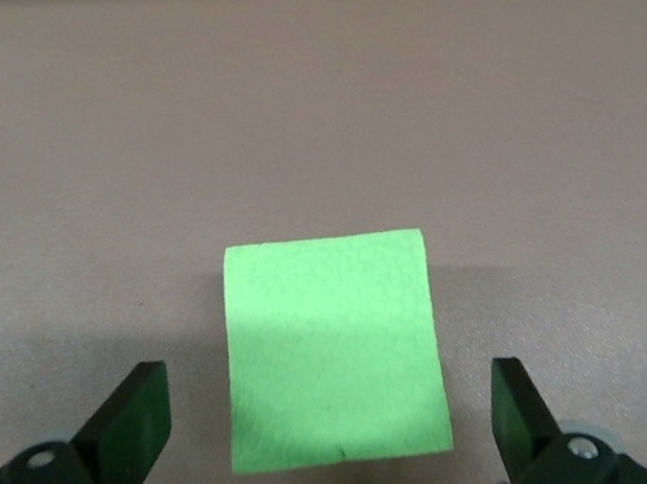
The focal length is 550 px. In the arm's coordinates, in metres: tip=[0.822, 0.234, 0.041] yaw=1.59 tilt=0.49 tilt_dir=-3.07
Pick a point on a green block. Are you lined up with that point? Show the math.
Green block: pixel (333, 354)
Where the gripper would land: (331, 368)
Offset right in the image ~ 0.002 m
Offset up in the image ~ 0.004 m
Image right, in the arm's axes = (cos(yaw), sin(yaw)) = (cos(1.59), sin(1.59)) = (-0.019, 1.000)
Image up, in the arm's axes = (-sin(yaw), cos(yaw)) = (-1.000, -0.019)
Move = offset right * image right + offset up * image up = 0.002 * (-0.019, 1.000) + 0.004 * (-1.000, -0.019) = (-0.004, 0.002) m
Goal = tip + move = (0.822, 0.234) + (-0.004, 0.002) = (0.818, 0.236) m
Distance to move = sqrt((-0.004)**2 + 0.002**2) = 0.004 m
Lined up (within 0.02 m)? 0.004 < 0.02, so yes
